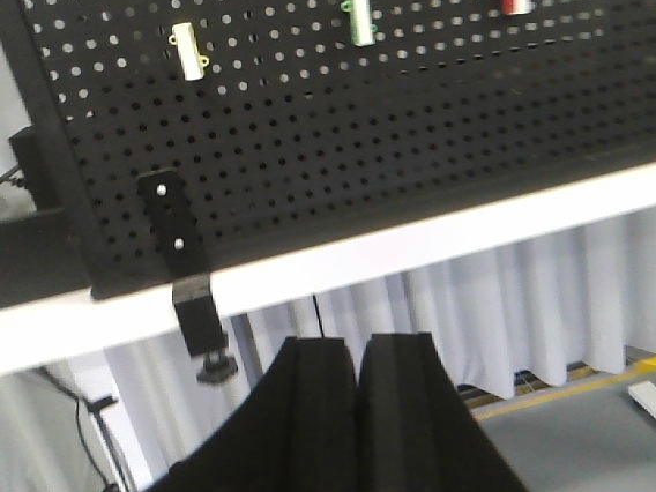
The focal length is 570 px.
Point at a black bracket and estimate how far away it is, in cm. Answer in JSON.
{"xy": [159, 187], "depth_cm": 44.8}
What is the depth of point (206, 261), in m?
0.475
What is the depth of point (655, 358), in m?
1.548
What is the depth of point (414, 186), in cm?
49.5
